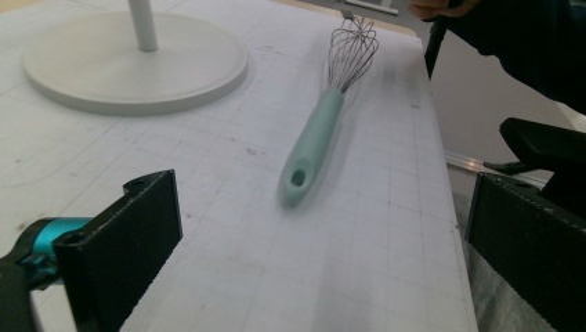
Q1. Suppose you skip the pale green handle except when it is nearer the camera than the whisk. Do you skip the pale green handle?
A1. No

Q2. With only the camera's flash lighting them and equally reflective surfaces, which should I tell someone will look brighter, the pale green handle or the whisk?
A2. The pale green handle

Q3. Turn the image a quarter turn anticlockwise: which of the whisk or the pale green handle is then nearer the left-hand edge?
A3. The whisk

